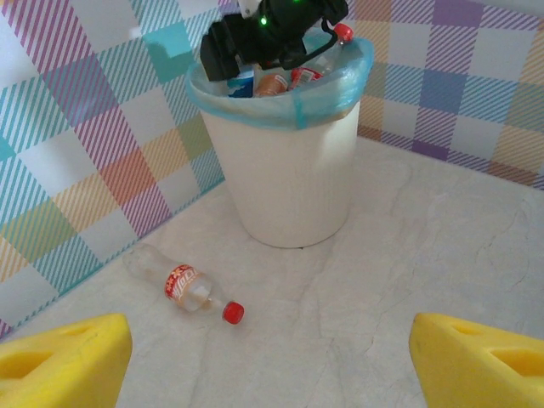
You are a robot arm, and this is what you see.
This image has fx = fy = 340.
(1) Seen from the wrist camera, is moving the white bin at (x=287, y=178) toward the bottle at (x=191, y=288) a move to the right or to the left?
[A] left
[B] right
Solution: A
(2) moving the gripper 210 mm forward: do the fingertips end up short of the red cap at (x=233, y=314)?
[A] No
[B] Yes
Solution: B
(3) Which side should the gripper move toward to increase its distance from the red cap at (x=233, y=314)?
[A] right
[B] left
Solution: A
